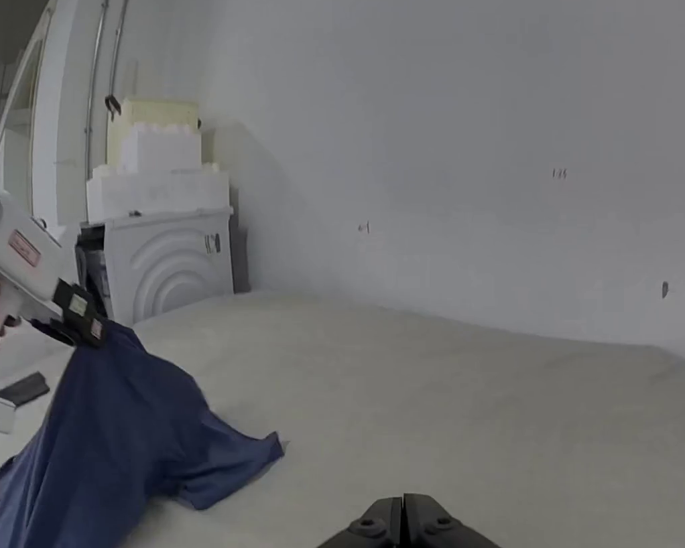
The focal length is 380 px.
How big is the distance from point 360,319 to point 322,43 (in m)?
1.06

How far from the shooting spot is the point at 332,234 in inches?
55.71

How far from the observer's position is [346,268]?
4.588 feet

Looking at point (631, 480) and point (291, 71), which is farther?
point (291, 71)

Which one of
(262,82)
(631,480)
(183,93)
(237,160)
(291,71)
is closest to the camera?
(631,480)

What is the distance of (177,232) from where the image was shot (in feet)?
4.47

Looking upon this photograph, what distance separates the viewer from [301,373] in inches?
29.33

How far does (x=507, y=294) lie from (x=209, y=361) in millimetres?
833

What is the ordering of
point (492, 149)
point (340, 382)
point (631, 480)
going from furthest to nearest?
point (492, 149), point (340, 382), point (631, 480)

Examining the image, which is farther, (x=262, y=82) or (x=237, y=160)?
(x=237, y=160)

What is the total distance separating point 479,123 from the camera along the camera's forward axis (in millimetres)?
1039

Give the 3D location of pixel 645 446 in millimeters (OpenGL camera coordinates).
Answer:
(449, -248, -401)

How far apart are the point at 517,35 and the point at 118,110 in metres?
1.51

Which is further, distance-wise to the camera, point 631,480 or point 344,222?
point 344,222

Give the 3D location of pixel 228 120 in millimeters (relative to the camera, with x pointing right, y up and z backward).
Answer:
(-547, 727, -1689)

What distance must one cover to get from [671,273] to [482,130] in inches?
26.63

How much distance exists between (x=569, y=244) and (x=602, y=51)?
1.899 feet

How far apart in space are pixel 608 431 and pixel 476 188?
0.79 metres

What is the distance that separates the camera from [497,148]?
101.7 cm

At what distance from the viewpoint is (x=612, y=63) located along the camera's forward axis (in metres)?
0.78

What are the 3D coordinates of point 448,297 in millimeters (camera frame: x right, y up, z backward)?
(333, -72, -1172)

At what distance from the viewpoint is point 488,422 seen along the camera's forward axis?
53.2 centimetres

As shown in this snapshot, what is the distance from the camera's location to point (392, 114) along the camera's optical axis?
1.20 metres
